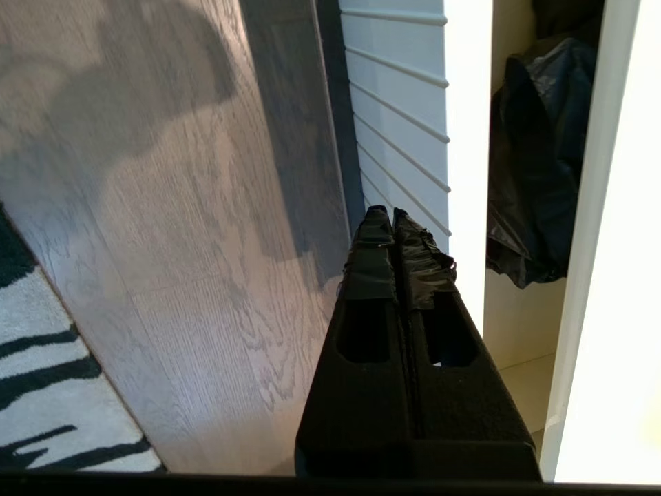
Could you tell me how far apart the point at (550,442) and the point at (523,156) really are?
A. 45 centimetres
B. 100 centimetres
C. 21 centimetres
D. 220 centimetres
C
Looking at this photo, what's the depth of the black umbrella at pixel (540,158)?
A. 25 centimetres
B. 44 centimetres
A
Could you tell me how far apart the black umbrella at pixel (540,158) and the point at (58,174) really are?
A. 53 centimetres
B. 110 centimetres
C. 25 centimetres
A
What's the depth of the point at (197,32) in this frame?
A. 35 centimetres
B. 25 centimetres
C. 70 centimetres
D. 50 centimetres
D
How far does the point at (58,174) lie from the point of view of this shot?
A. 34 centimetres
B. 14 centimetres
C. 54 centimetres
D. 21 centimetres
C
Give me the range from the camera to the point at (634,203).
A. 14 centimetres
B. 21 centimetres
B
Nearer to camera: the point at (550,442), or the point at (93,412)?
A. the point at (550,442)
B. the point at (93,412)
A
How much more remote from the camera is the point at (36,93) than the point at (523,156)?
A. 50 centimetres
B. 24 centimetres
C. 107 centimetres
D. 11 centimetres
B
